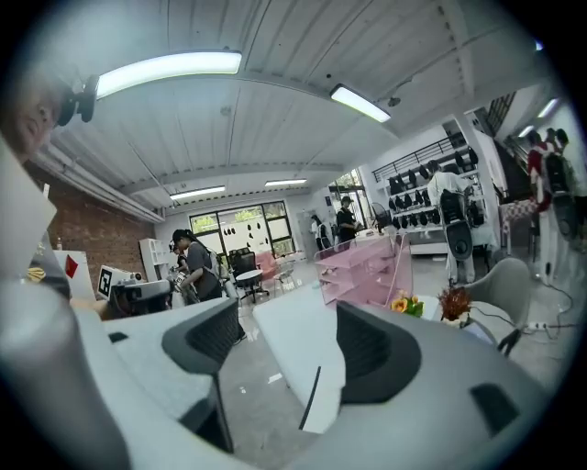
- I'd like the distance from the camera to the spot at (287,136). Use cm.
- 217 cm.
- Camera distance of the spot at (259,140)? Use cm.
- 213 cm.
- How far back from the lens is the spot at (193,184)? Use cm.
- 285 cm.
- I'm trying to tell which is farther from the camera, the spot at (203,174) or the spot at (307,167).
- The spot at (307,167).
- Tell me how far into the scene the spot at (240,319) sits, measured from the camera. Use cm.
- 211 cm.
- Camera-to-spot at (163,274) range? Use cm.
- 297 cm.
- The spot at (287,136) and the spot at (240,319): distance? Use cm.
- 333 cm.
